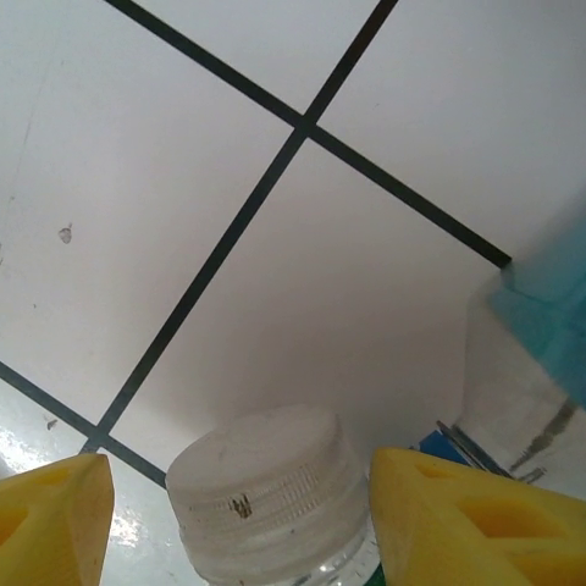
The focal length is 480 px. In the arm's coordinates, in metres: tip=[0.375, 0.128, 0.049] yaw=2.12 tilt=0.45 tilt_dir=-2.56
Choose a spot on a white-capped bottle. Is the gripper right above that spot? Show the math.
White-capped bottle: pixel (259, 470)
Going straight down, the gripper lands at: (238, 476)
Error right in the image ~ 0.003 m
Error up in the image ~ 0.003 m
Image right, in the arm's axes = (cos(yaw), sin(yaw)) = (cos(2.12), sin(2.12)) = (-0.522, 0.853)
Image up, in the arm's axes = (-sin(yaw), cos(yaw)) = (-0.853, -0.522)
Move = error right * image right + error up * image up = 0.003 * (-0.522, 0.853) + 0.003 * (-0.853, -0.522) = (-0.004, 0.001) m
New position = tip + move = (0.375, 0.128) + (-0.004, 0.001) = (0.371, 0.129) m
Distance to move = sqrt((-0.004)**2 + 0.001**2) = 0.004 m
Lined up (within 0.02 m)? 0.004 < 0.02, so yes
